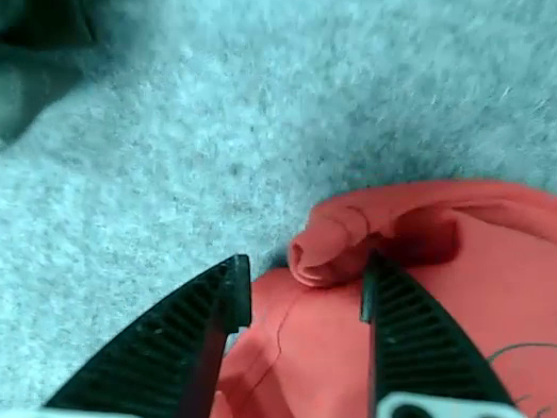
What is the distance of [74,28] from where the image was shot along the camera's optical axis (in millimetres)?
121

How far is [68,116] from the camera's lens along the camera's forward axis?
0.449 ft

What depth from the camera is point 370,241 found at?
0.141 m

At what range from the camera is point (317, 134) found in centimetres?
14.1

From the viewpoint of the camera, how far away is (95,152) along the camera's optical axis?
0.143 m

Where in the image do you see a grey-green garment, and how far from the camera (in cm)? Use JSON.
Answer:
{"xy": [4, 37], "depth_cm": 10.4}

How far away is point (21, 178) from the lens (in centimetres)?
14.7

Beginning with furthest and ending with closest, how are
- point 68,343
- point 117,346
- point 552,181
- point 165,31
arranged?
point 68,343
point 552,181
point 165,31
point 117,346

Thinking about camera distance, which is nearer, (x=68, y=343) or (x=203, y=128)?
(x=203, y=128)

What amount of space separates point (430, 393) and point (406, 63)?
0.086 m

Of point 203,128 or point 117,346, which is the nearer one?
point 117,346

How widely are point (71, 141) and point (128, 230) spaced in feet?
0.110

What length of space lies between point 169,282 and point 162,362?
8.1 centimetres

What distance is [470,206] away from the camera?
0.468 ft

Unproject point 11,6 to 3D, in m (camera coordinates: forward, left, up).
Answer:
(0.098, 0.055, 0.042)

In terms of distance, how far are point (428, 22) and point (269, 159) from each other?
0.187ft

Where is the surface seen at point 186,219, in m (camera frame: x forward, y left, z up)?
(0.156, 0.030, -0.003)

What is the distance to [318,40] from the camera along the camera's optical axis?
0.128 meters
